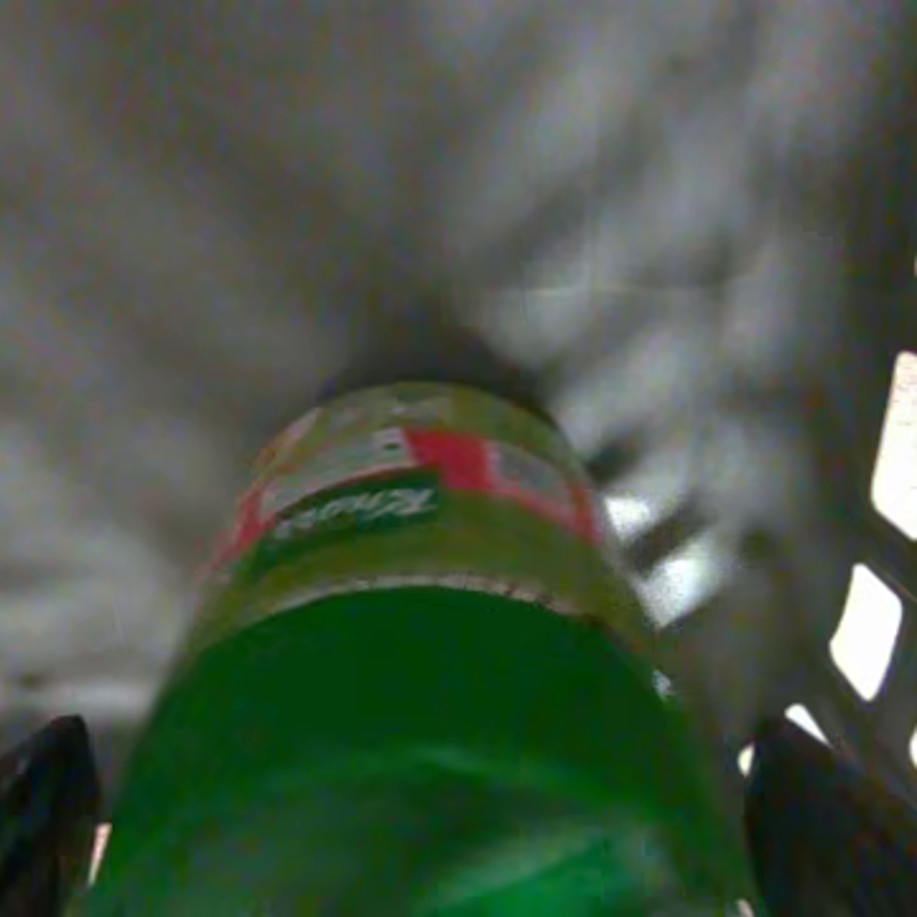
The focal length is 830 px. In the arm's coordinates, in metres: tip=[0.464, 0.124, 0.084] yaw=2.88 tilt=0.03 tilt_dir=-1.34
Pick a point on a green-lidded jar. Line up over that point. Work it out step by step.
Green-lidded jar: at (413, 587)
Spot straight below the gripper: (437, 512)
Error right in the image ≈ -0.002 m
Error up in the image ≈ 0.022 m (measured parallel to the ground, though from here the point appears below the landing spot)
Image right, in the arm's axes = (cos(yaw), sin(yaw)) = (cos(2.88), sin(2.88)) = (-0.966, 0.259)
Image up, in the arm's axes = (-sin(yaw), cos(yaw)) = (-0.259, -0.966)
Move = error right × image right + error up × image up = -0.002 × (-0.966, 0.259) + 0.022 × (-0.259, -0.966) = (-0.004, -0.022) m
Target = tip + move = (0.464, 0.124) + (-0.004, -0.022) = (0.460, 0.102) m
Distance to move = √((-0.004)² + (-0.022)²) = 0.022 m
Lined up to begin with (within 0.02 m)? 0.022 ≥ 0.02, so no
